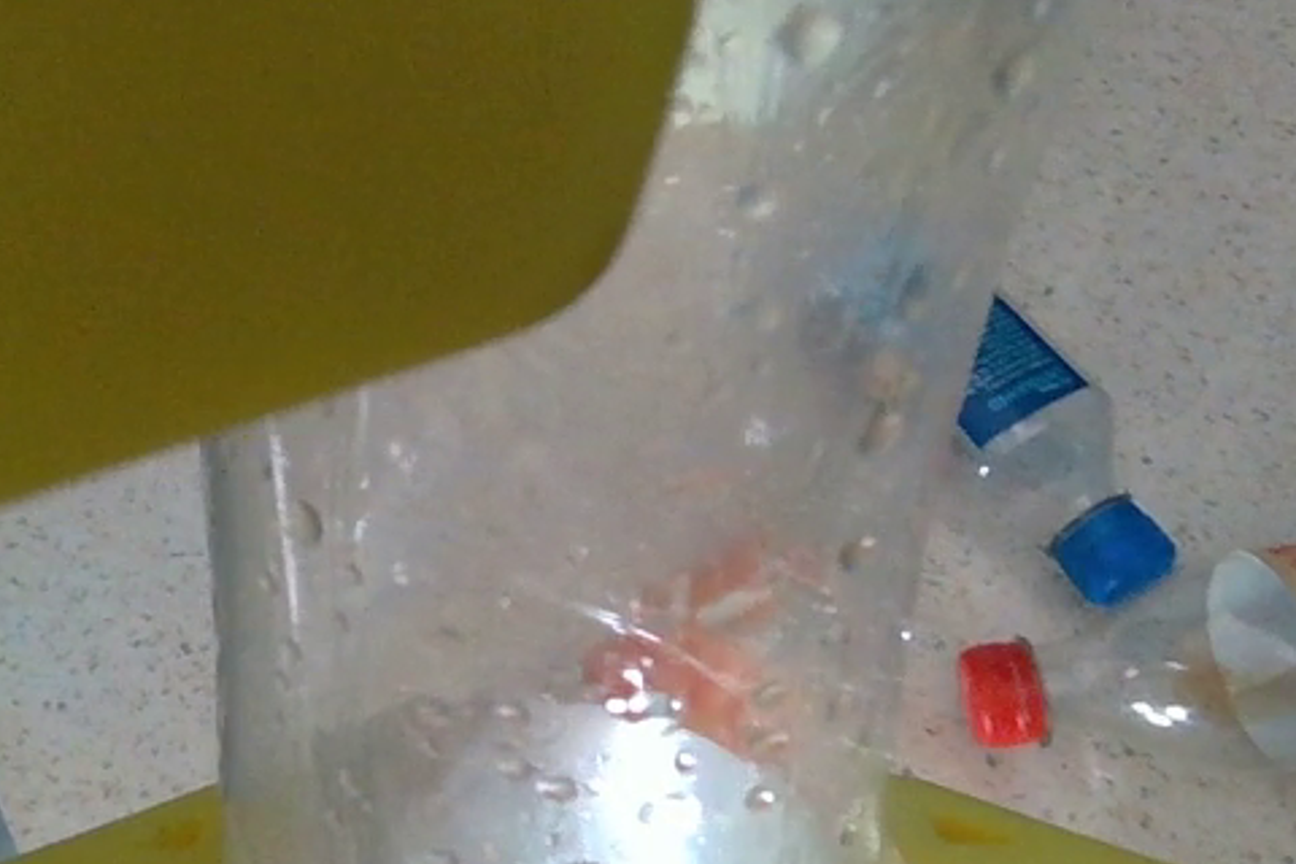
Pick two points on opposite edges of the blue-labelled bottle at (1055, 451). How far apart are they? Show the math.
Physical size ≈ 4.4 cm
Edges: (980, 486), (1111, 427)
Size in the image = √((1111 − 980)² + (486 − 427)²) = 144 px
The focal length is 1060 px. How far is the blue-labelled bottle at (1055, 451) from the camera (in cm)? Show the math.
Depth = focal length × physical size / size in the image = 1060 × 4.4 / 144 = 32.4 cm
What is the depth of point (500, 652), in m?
0.061
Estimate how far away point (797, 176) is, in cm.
5.8
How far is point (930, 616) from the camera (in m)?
0.358
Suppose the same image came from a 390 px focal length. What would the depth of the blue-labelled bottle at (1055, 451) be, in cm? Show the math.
Depth = focal length × physical size / size in the image = 390 × 4.4 / 144 = 11.9 cm
